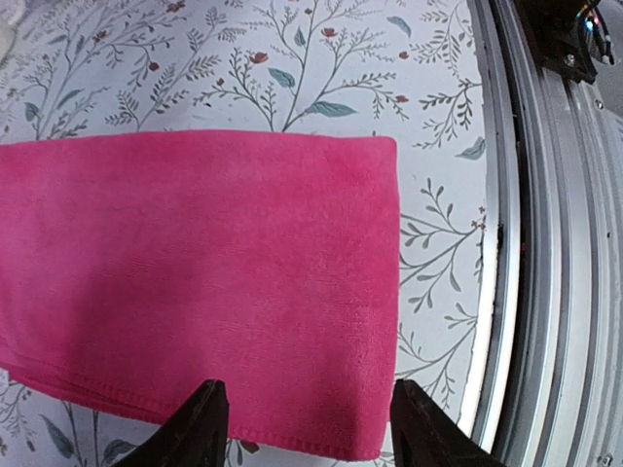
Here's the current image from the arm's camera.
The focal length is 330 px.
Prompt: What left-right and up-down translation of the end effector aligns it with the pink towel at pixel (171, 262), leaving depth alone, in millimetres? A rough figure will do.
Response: Left: 65mm; up: 10mm

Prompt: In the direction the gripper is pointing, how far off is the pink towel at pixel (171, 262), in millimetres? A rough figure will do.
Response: 64mm

